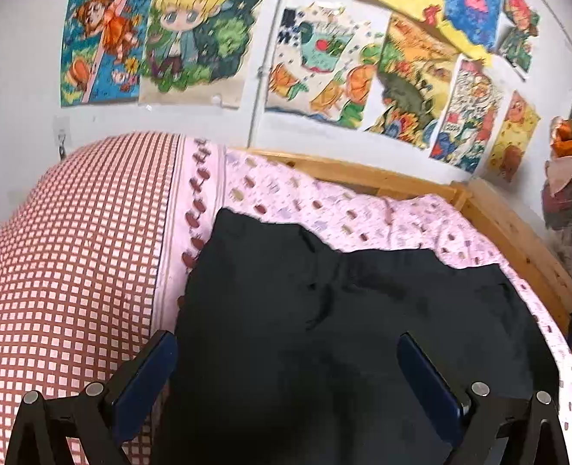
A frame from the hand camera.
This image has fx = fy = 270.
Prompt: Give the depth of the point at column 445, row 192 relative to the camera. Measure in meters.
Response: The camera is 0.758 meters from the point at column 445, row 192.

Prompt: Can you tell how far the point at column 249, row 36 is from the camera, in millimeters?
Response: The depth is 478 millimeters.

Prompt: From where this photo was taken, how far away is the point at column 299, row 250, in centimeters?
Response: 30.5 centimeters or so.

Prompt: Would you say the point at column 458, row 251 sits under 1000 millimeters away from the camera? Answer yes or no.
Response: yes

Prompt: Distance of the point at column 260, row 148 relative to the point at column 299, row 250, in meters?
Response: Roughly 0.437 meters in a straight line.

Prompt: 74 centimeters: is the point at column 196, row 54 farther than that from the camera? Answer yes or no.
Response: no

